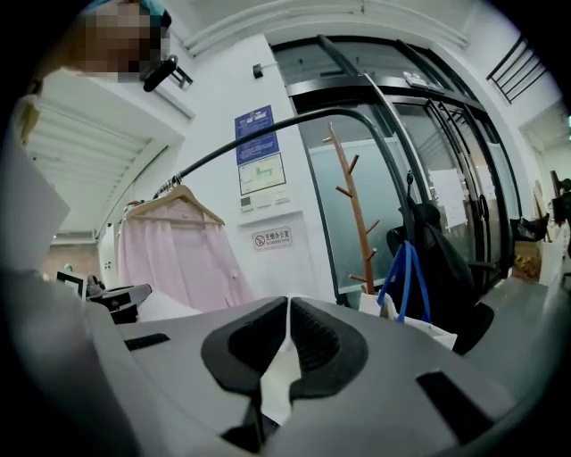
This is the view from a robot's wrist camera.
Operator: Give me the depth of the spot at 257,180.
Robot: Around 79.1 cm.
Operator: What is the depth value of the spot at 240,246?
Robot: Around 85.5 cm.
Operator: Quick one: the spot at 326,265 nearer the lens than the spot at 180,227?
Robot: No.
